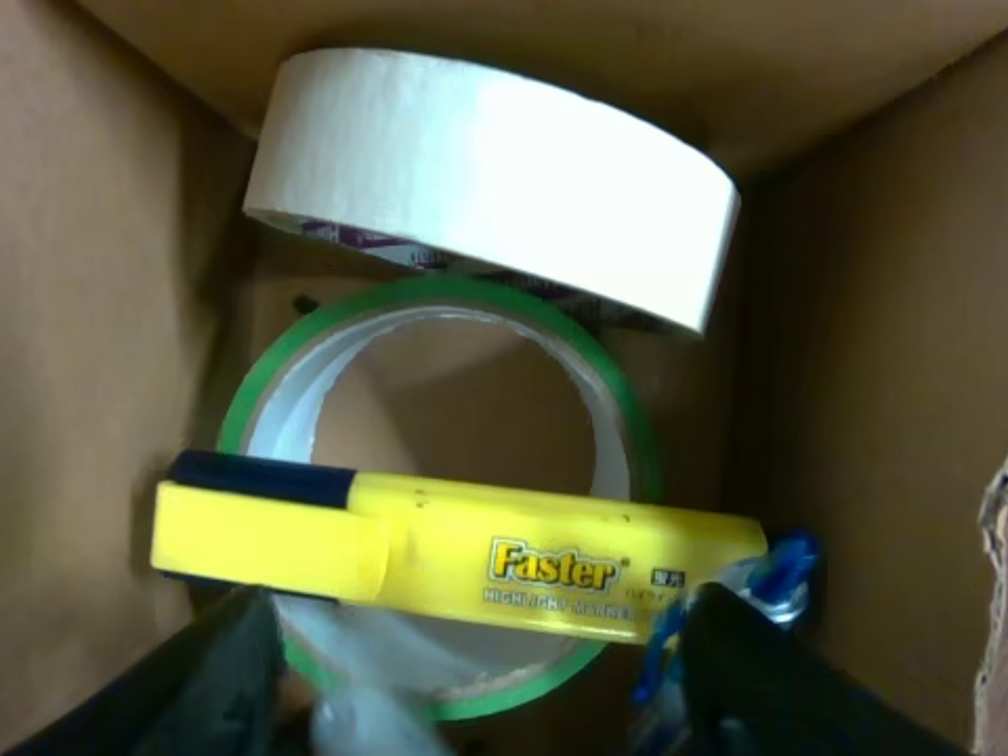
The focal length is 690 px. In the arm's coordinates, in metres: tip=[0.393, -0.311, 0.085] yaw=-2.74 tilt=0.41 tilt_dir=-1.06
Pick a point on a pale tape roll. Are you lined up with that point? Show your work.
Pale tape roll: at (423, 148)
Going straight down, the gripper lands at: (495, 569)
Gap right in the image ≈ -0.009 m
Gap up in the image ≈ 0.065 m
Image right, in the arm's axes = (cos(yaw), sin(yaw)) = (cos(-2.74), sin(-2.74)) = (-0.920, -0.391)
Image up, in the arm's axes = (-sin(yaw), cos(yaw)) = (0.391, -0.920)
Move = gap right × image right + gap up × image up = -0.009 × (-0.920, -0.391) + 0.065 × (0.391, -0.920) = (0.034, -0.056) m
Target = tip + move = (0.393, -0.311) + (0.034, -0.056) = (0.427, -0.367) m
Distance to move = √(0.034² + (-0.056)²) = 0.066 m
Lined up (within 0.02 m)? 0.066 ≥ 0.02, so no
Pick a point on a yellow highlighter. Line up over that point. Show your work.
Yellow highlighter: at (568, 565)
Going straight down, the gripper lands at: (495, 569)
Gap right in the image ≈ 0.012 m
Gap up in the image ≈ 0.001 m
Image right, in the arm's axes = (cos(yaw), sin(yaw)) = (cos(-2.74), sin(-2.74)) = (-0.920, -0.391)
Image up, in the arm's axes = (-sin(yaw), cos(yaw)) = (0.391, -0.920)
Move = gap right × image right + gap up × image up = 0.012 × (-0.920, -0.391) + 0.001 × (0.391, -0.920) = (-0.011, -0.006) m
Target = tip + move = (0.393, -0.311) + (-0.011, -0.006) = (0.382, -0.317) m
Distance to move = √((-0.011)² + (-0.006)²) = 0.013 m
Lined up before the move (within 0.02 m)? 0.013 < 0.02, so yes
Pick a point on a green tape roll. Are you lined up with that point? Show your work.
Green tape roll: at (288, 381)
Going straight down, the gripper lands at: (495, 569)
Gap right in the image ≈ -0.042 m
Gap up in the image ≈ 0.031 m
Image right, in the arm's axes = (cos(yaw), sin(yaw)) = (cos(-2.74), sin(-2.74)) = (-0.920, -0.391)
Image up, in the arm's axes = (-sin(yaw), cos(yaw)) = (0.391, -0.920)
Move = gap right × image right + gap up × image up = -0.042 × (-0.920, -0.391) + 0.031 × (0.391, -0.920) = (0.051, -0.012) m
Target = tip + move = (0.393, -0.311) + (0.051, -0.012) = (0.444, -0.323) m
Distance to move = √(0.051² + (-0.012)²) = 0.052 m
Lined up (within 0.02 m)? 0.052 ≥ 0.02, so no
